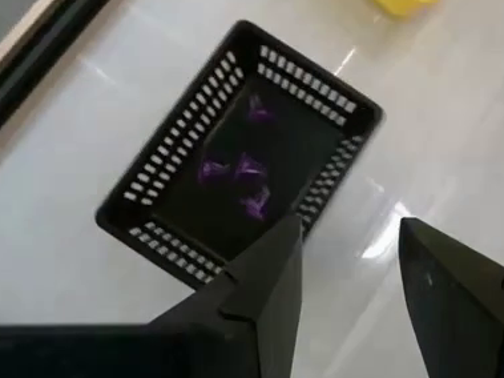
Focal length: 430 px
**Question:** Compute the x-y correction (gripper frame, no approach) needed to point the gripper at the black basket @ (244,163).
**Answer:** left 0.061 m and down 0.052 m

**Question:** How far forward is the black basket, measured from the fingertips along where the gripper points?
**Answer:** 0.196 m

